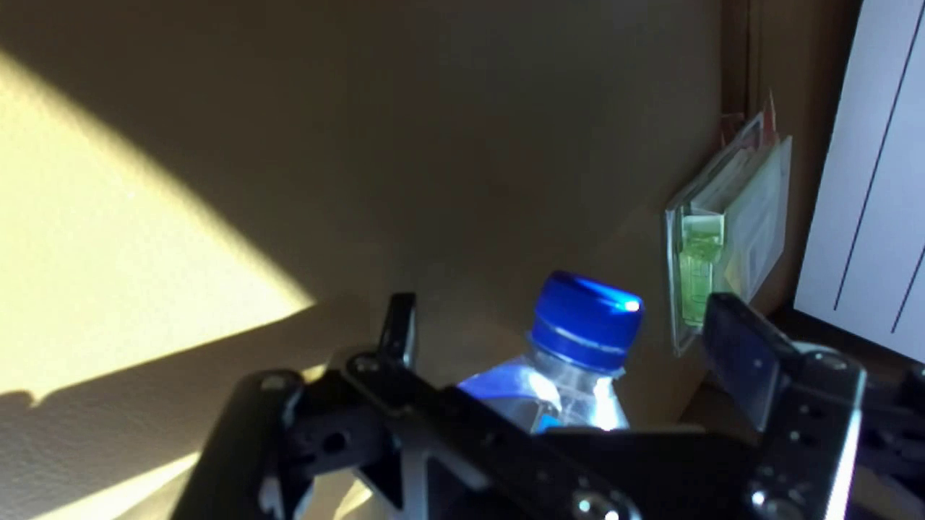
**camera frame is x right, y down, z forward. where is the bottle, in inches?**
(1.0, 1.5, 6.3)

